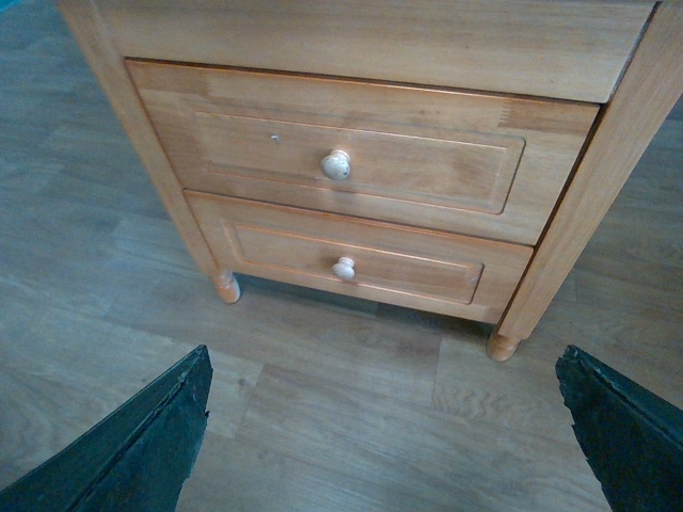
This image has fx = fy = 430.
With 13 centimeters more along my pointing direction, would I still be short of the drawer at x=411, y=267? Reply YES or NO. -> YES.
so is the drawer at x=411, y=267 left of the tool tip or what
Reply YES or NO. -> NO.
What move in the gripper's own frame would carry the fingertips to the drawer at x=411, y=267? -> 6.6 centimeters to the right, 16.9 centimeters down, 32.4 centimeters forward.
